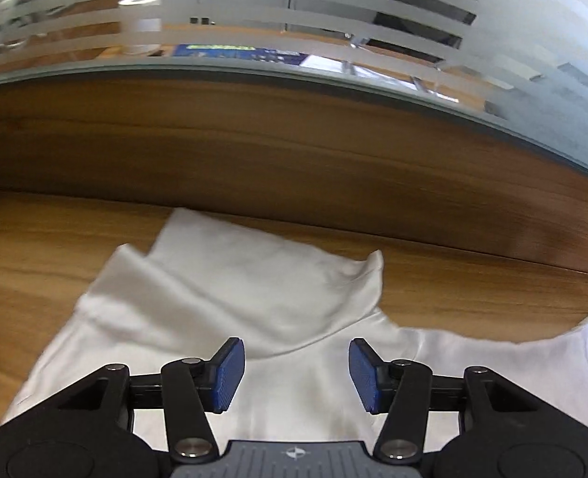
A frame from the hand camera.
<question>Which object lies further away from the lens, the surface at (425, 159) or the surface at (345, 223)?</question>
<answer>The surface at (345, 223)</answer>
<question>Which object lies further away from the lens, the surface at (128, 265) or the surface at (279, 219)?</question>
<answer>The surface at (279, 219)</answer>
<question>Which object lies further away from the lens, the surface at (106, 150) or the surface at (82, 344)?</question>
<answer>The surface at (106, 150)</answer>
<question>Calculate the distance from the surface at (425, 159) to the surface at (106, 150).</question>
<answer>28.6 centimetres</answer>
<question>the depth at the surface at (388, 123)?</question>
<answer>25.5 centimetres</answer>
